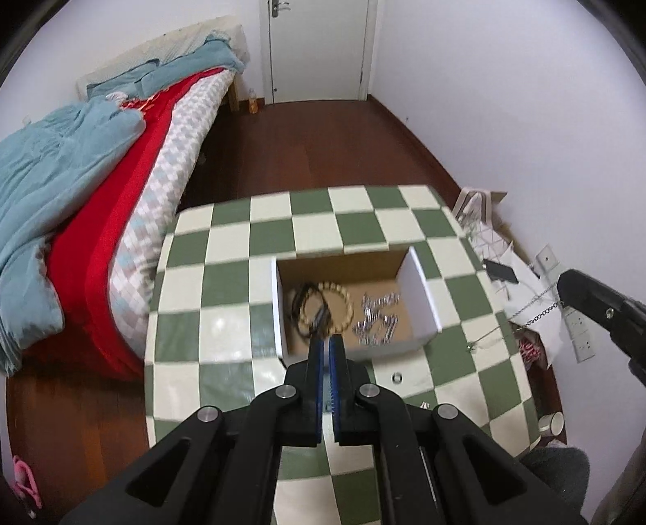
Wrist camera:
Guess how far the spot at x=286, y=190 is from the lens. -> Approximately 1.172 m.
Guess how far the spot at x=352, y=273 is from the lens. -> Approximately 0.347 m.
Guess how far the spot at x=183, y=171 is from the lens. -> Approximately 0.578 m.
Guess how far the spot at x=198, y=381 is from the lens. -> Approximately 0.271 m.
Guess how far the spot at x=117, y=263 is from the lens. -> Approximately 0.339 m.
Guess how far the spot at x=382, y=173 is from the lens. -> Approximately 1.297 m.
